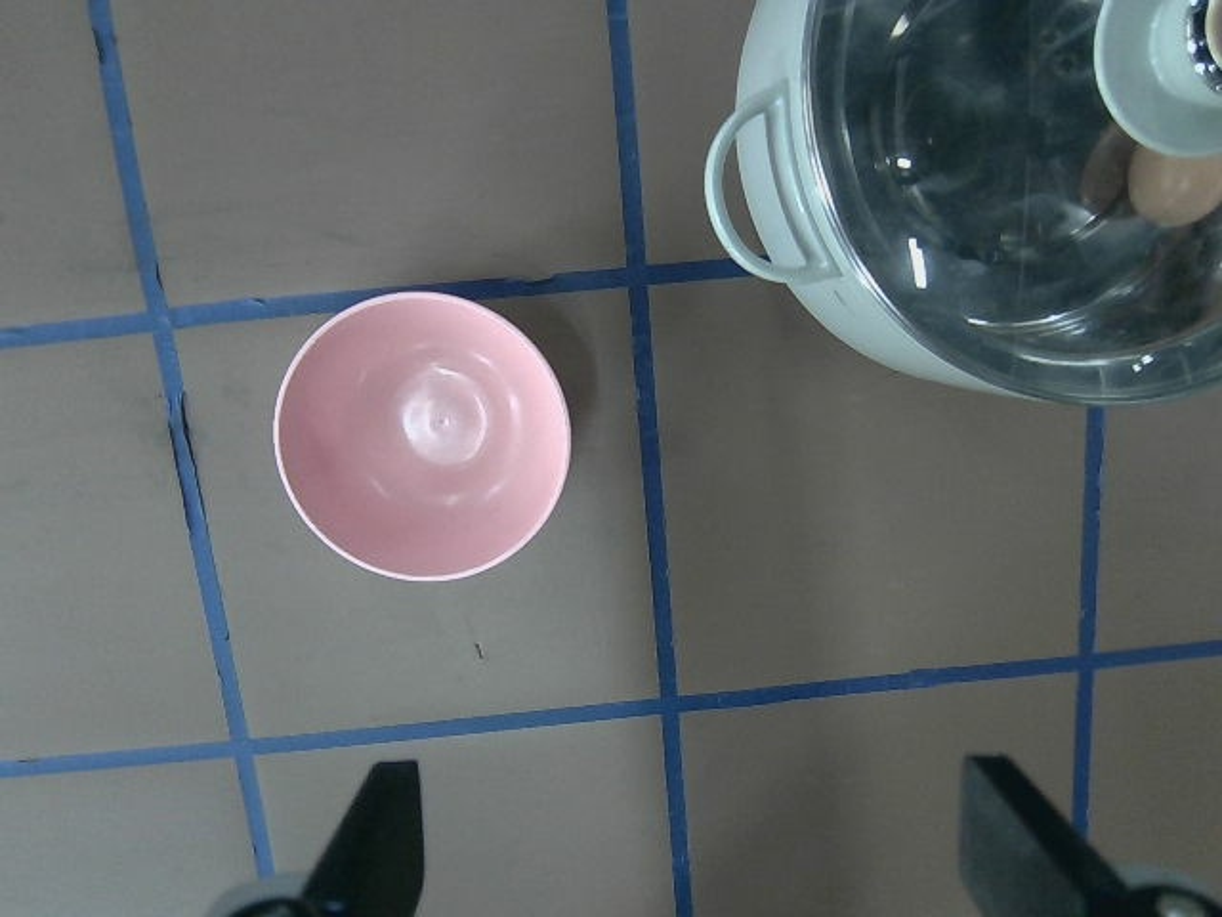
Q: Suppose the camera sits at the origin with axes x right, y down, z forward. Where, in cm, is the egg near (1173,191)?
A: (23.8, -11.4, 37.8)
